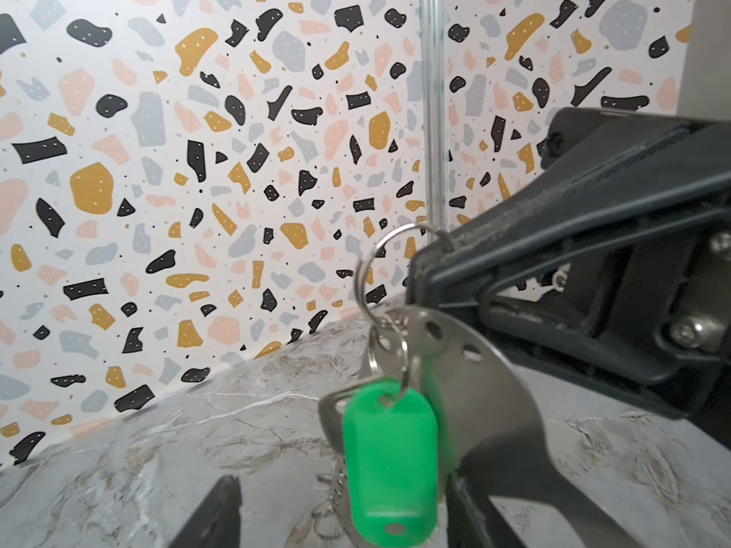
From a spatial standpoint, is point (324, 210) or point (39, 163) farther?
point (324, 210)

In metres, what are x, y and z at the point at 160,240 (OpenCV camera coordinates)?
(-0.324, -0.049, 0.592)

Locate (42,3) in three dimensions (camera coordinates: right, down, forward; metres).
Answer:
(-0.395, -0.308, 0.450)

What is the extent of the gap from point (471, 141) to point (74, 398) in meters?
0.810

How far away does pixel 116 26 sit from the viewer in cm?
49.8

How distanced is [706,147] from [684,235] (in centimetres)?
1.9

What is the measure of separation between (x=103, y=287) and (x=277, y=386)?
0.301 meters

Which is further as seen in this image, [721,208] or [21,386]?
[21,386]

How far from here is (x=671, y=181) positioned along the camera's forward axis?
0.085 meters

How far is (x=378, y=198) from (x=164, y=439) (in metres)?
0.556

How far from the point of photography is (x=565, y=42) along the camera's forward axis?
604 millimetres

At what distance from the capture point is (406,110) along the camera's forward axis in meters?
0.795

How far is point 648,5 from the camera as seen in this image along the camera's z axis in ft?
1.697

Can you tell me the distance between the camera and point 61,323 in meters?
0.539

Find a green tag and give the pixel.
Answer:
(390, 463)

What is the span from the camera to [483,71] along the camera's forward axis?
0.721 m

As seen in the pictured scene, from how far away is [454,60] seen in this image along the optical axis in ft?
2.508

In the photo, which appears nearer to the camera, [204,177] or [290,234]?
[204,177]
